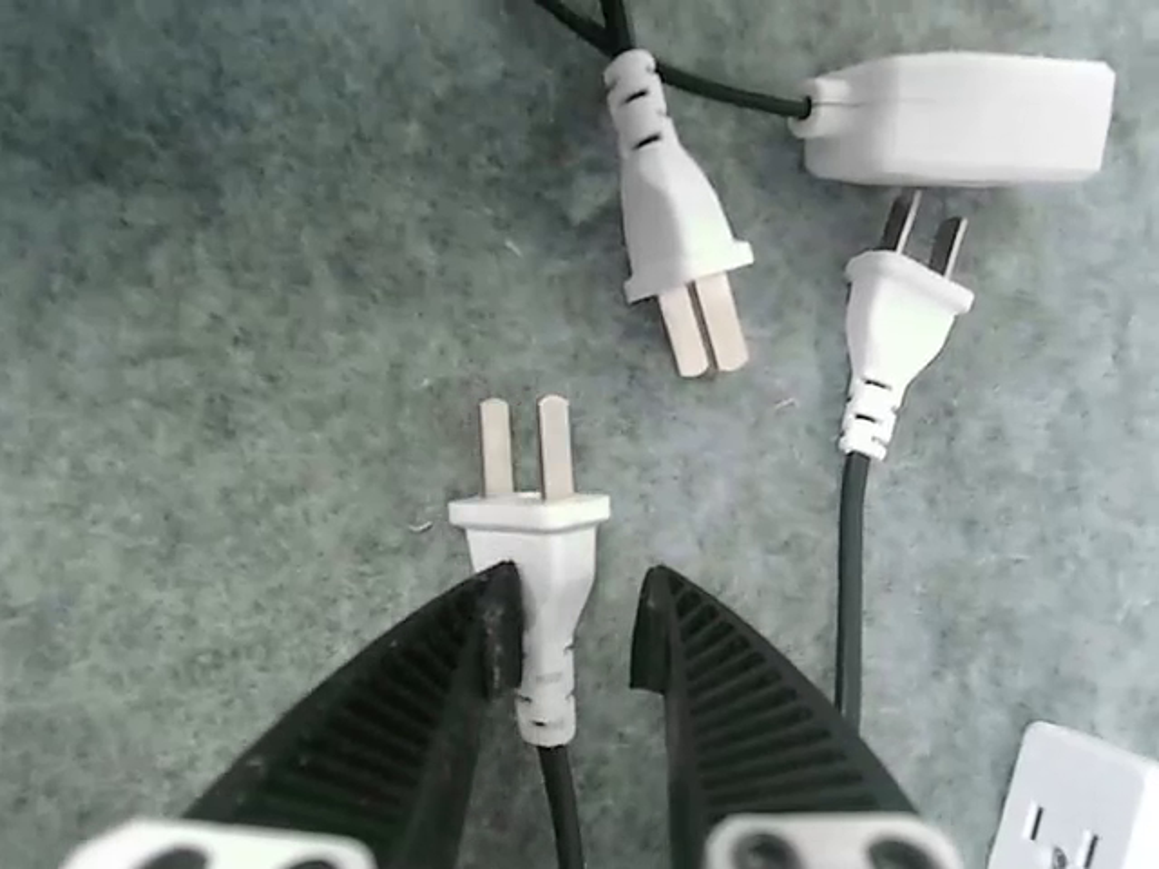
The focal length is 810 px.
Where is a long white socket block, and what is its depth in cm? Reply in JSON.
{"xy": [960, 118], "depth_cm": 13.8}
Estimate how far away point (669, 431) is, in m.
0.145
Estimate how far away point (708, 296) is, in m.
0.130
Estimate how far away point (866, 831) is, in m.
0.072
